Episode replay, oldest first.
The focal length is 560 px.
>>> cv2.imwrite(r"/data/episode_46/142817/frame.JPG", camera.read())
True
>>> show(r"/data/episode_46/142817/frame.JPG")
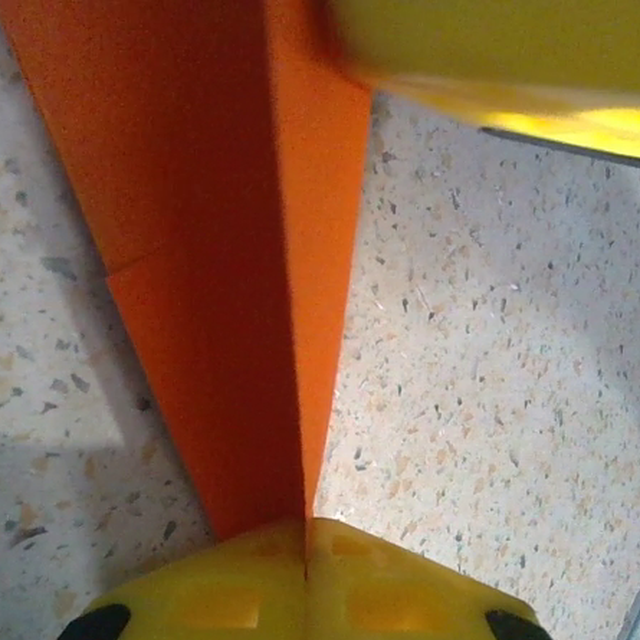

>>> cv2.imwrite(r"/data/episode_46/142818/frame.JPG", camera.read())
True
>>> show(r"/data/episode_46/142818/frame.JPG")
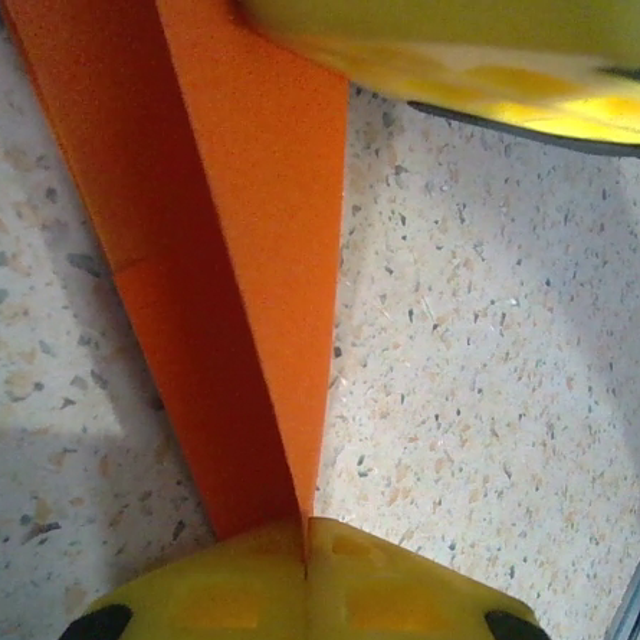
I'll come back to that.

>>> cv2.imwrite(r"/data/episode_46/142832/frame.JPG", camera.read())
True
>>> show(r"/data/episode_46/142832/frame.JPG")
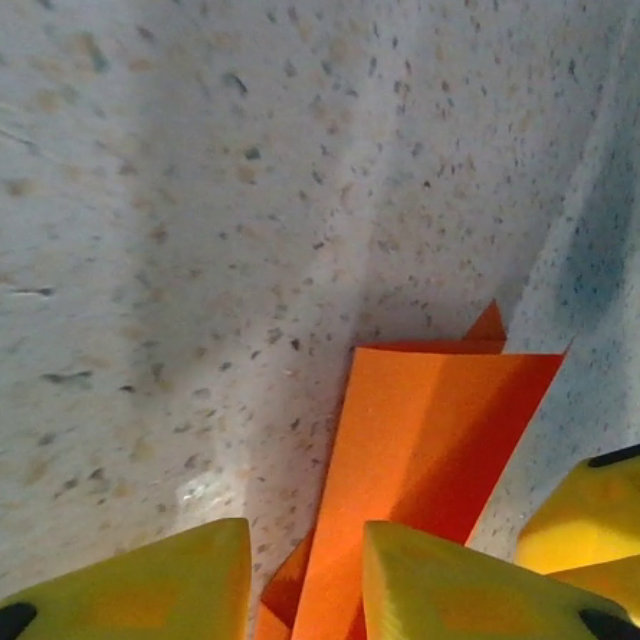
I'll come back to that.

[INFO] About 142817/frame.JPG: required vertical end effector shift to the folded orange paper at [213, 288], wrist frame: up: 4.5 cm
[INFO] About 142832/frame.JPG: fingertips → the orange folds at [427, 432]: 5.5 cm
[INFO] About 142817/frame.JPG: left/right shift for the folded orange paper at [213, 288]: left: 1.3 cm
